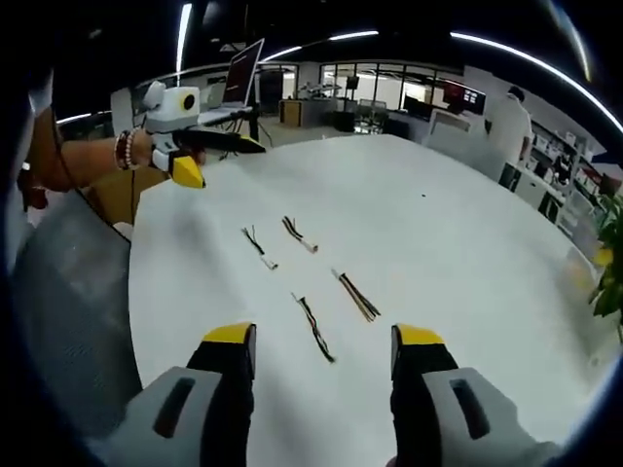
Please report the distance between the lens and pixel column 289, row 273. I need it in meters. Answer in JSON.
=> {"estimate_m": 0.245}
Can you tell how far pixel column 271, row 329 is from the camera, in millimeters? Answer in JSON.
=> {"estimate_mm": 188}
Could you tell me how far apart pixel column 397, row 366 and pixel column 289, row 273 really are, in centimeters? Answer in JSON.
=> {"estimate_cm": 18.6}
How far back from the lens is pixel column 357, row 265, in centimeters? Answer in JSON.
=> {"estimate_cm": 26.0}
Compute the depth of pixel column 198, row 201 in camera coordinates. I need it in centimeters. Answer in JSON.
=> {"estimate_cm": 37.2}
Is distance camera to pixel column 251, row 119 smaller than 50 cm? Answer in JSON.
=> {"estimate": false}
